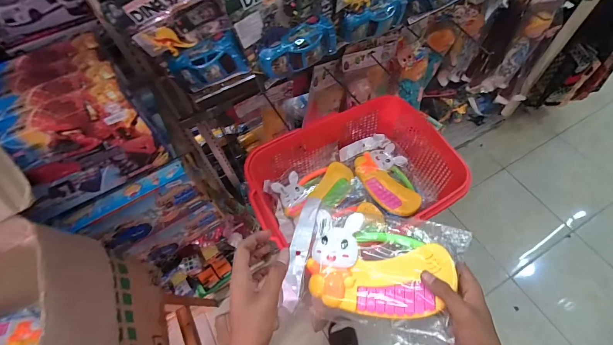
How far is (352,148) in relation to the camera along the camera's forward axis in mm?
762

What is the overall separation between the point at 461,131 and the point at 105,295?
5.144 ft

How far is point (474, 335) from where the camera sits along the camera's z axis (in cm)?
33.3

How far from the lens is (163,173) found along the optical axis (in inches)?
25.91

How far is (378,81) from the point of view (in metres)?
0.996

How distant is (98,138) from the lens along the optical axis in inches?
20.70

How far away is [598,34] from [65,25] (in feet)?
6.047

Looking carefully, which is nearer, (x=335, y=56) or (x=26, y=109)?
(x=26, y=109)

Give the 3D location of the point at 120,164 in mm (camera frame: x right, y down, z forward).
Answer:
(-354, -14, 593)

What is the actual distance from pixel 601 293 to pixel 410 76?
3.775 ft

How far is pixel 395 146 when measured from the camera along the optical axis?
2.488ft

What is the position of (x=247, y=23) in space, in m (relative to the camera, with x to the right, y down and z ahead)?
(-0.101, -0.257, 0.534)

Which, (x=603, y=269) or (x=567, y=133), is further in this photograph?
(x=567, y=133)

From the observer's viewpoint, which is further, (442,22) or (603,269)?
(603,269)

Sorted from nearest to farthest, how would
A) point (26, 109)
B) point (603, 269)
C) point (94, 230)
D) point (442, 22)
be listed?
point (26, 109), point (94, 230), point (442, 22), point (603, 269)

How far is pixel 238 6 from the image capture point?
507 millimetres

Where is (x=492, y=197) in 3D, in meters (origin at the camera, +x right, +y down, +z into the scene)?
(0.890, 0.117, 1.471)

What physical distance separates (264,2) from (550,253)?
1.497 metres

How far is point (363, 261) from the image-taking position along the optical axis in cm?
40.5

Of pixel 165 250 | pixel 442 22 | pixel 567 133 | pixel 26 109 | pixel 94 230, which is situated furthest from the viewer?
pixel 567 133

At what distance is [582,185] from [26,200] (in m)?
1.965

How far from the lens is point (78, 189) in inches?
22.87

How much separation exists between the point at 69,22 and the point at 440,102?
1.438m
